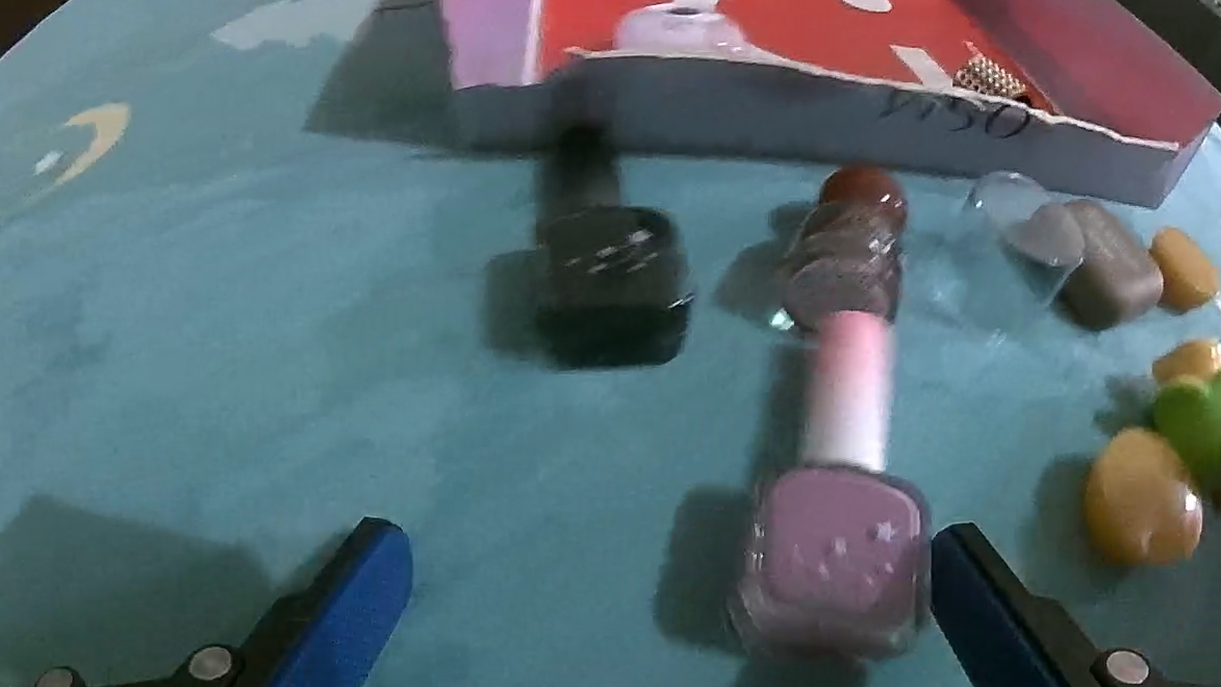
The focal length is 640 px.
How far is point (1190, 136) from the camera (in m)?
0.203
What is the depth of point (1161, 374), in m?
0.152
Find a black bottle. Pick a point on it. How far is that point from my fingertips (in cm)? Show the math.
Where the fingertips would meet: at (662, 513), depth ≈ 13.1 cm
Black bottle: at (614, 305), depth ≈ 13.2 cm
Forward = object depth − fingertip depth = 13.2 − 13.1 = 0.1 cm
Right of the fingertips ≈ -1.0 cm
Down from the fingertips ≈ -4.3 cm
Total distance = √(forward² + right² + down²) = √(0.1² + (-1.0)² + (-4.3)²) = 4.4 cm
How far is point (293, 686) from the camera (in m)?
0.064
